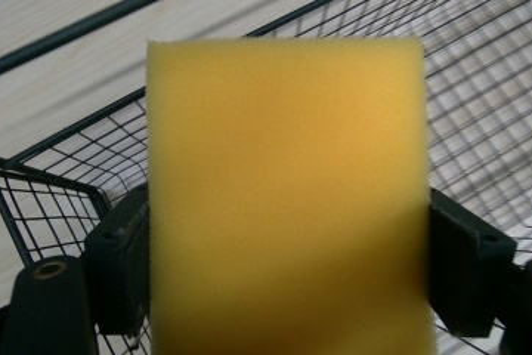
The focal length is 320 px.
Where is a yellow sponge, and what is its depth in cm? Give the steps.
Location: (287, 193)
Opposite edges: (150, 200), (428, 194)
Span in pixels = sqrt((428 - 150)^2 + (200 - 194)^2) = 278 px
Physical span ≈ 6.6 cm
Distance from the camera = focal length * physical span / span in pixels = 320 * 6.6 / 278 = 7.6 cm
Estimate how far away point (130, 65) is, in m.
0.21
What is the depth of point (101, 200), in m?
0.19
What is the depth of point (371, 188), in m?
0.07
